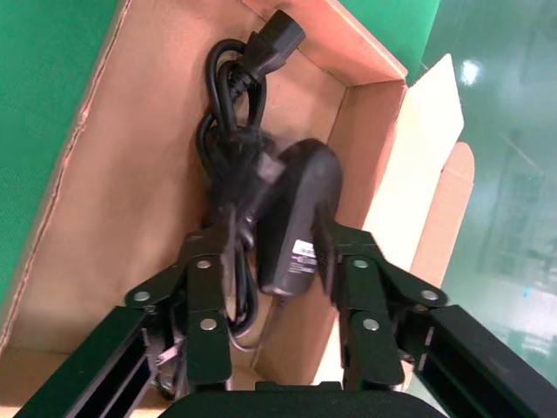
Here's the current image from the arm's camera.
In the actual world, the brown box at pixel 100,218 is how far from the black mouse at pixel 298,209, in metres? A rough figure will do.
0.10 m
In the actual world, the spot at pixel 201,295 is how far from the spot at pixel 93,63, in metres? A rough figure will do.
0.14 m
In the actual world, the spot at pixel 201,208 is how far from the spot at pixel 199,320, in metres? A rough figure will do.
0.13 m
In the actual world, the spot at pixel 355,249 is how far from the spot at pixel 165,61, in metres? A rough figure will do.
0.14 m
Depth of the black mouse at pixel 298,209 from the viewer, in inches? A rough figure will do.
I'd estimate 8 in.
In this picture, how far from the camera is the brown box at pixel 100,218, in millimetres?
It's about 185 mm away.
